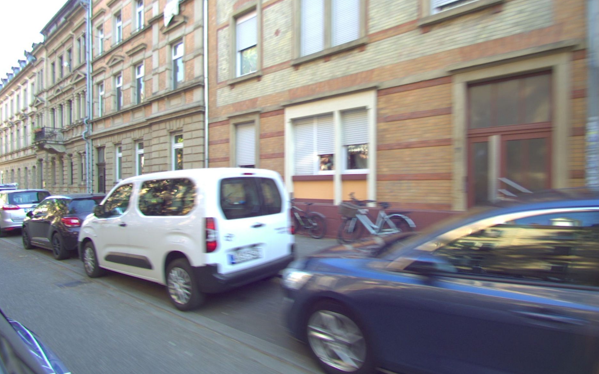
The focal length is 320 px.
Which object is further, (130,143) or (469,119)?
(130,143)

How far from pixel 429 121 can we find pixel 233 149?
21.9ft

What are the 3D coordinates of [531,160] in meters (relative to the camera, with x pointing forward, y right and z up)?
(6.32, 4.48, 0.51)

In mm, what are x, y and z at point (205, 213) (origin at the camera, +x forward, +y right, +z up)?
(3743, -1108, -305)

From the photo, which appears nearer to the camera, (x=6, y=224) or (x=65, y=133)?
(x=6, y=224)

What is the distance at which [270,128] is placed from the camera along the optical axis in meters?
10.3

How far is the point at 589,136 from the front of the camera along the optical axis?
5646 mm

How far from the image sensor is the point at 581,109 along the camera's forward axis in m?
5.71

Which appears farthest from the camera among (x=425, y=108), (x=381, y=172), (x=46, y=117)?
(x=46, y=117)

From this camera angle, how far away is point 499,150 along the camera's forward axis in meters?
6.60

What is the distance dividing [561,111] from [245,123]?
333 inches

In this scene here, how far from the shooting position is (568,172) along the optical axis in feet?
18.9

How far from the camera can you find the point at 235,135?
37.4 ft

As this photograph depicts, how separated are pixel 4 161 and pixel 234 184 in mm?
44575

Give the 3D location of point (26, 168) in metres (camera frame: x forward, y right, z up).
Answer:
(29.76, -25.86, 1.70)

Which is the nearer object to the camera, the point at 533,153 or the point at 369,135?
the point at 533,153

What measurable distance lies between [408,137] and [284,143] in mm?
3727

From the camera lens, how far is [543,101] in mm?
6200

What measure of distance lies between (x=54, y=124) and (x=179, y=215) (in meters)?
27.9

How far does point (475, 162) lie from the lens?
6872mm

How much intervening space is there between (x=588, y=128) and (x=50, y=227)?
36.5ft

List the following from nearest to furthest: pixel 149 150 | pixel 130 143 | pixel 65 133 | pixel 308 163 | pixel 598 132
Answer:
pixel 598 132, pixel 308 163, pixel 149 150, pixel 130 143, pixel 65 133

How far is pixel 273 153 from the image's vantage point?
33.3 ft
